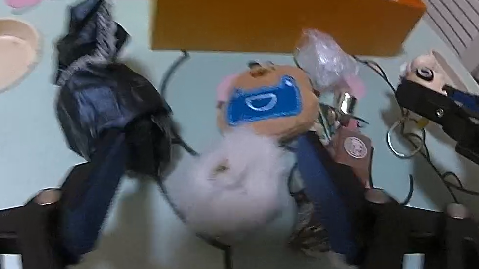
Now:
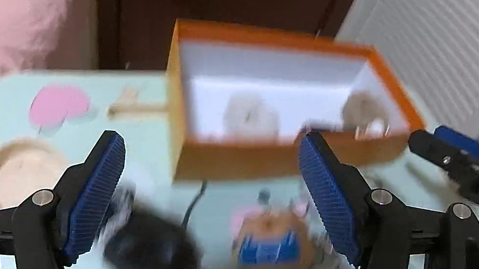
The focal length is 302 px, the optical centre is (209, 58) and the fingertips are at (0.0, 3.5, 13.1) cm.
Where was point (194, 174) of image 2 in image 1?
[175, 43]
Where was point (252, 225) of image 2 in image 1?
[241, 80]
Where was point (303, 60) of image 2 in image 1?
out of view
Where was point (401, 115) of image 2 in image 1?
out of view
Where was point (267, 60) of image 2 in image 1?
out of view
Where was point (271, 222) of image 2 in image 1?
[263, 72]
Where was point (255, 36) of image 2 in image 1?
out of view
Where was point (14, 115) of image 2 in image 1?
out of view
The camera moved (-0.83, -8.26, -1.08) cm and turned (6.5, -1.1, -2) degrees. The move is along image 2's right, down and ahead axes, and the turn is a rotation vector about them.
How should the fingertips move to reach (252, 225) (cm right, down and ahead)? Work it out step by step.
Match in image 1: (241, 80)
Lens distortion: too large to triangulate
Estimated depth ≈ 18.2 cm
Right of the camera ≈ 2.9 cm
Down from the camera ≈ 11.5 cm
From the fingertips = (right, down, depth) - fingertips = (2.9, 11.5, 18.2) - (0.0, 3.5, 13.1) = (2.9, 8.0, 5.1) cm
Is that point where the fingertips would close? no
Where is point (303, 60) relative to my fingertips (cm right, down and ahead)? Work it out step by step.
Match in image 1: out of view, so can't triangulate
Estimated depth ≈ 32.0 cm
Right of the camera ≈ 10.3 cm
Down from the camera ≈ 0.2 cm
From the fingertips = (right, down, depth) - fingertips = (10.3, 0.2, 32.0) - (0.0, 3.5, 13.1) = (10.3, -3.3, 18.9) cm
Is that point where the fingertips would close? no
